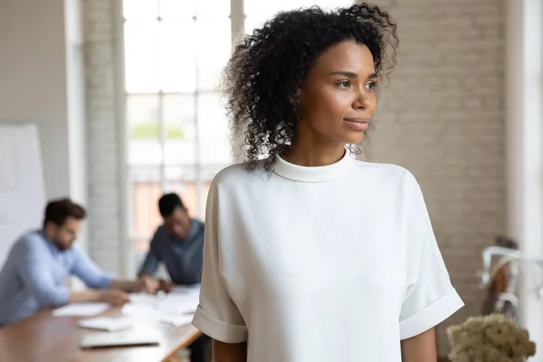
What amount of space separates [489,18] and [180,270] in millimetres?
2752

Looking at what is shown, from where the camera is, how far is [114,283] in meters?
4.85

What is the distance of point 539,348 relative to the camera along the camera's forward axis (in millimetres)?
4969

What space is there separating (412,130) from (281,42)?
454 cm

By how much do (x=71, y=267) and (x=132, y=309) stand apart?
2.72 ft

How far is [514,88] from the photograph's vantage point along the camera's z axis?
532 centimetres

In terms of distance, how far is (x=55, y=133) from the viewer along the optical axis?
19.0 feet

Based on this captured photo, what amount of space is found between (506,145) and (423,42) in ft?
3.02

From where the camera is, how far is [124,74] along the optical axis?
609 centimetres

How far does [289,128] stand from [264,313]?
0.32 meters

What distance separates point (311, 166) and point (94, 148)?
494cm

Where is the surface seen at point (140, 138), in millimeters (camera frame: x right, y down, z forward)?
(-987, -318, 6176)

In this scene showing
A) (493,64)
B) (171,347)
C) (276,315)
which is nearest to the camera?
(276,315)

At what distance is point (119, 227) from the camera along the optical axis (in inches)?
242

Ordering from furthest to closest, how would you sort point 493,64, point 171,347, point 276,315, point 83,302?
point 493,64
point 83,302
point 171,347
point 276,315

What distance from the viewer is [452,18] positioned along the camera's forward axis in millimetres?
5715

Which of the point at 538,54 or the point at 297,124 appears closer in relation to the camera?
the point at 297,124

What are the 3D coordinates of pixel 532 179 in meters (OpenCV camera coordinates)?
(1.60, -0.01, 5.00)

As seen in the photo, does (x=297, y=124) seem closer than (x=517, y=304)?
Yes

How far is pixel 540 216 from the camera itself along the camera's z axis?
4.94m

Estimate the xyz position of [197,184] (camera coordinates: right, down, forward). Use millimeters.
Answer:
(-555, 24, 6156)

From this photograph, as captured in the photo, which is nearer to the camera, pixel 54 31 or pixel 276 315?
pixel 276 315

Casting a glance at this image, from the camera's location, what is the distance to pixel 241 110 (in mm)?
1449
